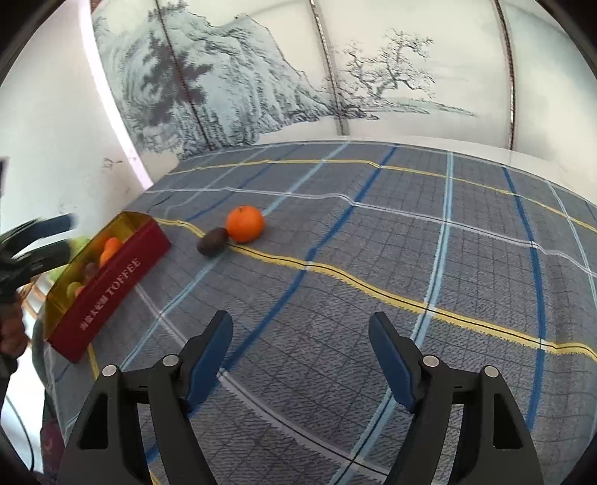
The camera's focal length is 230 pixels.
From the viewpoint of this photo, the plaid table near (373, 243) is 20.0 centimeters away.
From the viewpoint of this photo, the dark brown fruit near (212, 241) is 22.5 centimeters away.
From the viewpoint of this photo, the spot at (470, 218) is 19.1 centimeters away.
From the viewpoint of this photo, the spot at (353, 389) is 11.5 centimeters away.
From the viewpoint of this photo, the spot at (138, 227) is 33.8 centimeters away.
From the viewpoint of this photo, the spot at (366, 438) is 9.1 centimeters away.
